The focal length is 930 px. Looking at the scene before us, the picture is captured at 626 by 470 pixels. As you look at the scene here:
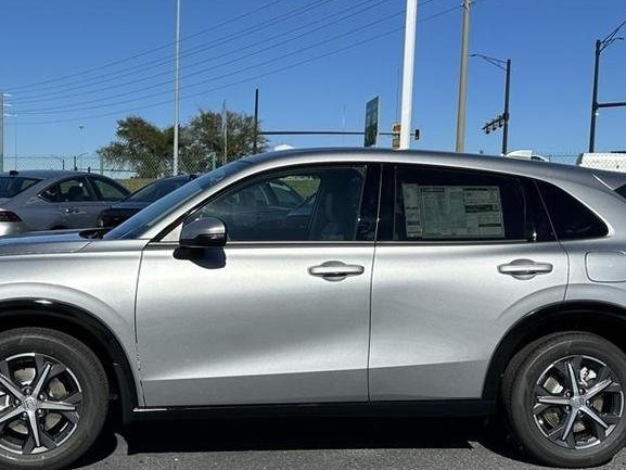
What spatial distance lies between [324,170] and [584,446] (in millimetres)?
2031

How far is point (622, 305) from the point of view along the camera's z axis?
4.88 m

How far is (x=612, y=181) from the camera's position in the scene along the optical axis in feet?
17.3

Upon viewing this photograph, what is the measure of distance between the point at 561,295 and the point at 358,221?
1121mm

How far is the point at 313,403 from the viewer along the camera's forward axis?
4.73 metres

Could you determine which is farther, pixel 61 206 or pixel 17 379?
pixel 61 206

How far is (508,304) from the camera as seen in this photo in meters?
4.80

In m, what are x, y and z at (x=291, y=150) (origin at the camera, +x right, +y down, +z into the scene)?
(-0.12, -0.46, 5.15)

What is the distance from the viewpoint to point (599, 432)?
4.96 m

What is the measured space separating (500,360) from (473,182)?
0.97 meters

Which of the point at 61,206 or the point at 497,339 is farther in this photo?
the point at 61,206

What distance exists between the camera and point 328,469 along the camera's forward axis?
16.1ft

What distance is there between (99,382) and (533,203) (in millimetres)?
2472

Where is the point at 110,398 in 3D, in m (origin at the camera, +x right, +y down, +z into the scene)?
(-1.04, 0.84, 4.71)

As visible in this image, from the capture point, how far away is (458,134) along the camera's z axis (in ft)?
104

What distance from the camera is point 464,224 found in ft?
16.3

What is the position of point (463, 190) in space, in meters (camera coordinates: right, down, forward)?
(0.81, -0.24, 5.03)

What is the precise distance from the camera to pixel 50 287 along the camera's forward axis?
178 inches

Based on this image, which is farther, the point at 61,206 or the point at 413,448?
the point at 61,206

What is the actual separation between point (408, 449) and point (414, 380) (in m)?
0.71

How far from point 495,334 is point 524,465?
0.81 meters
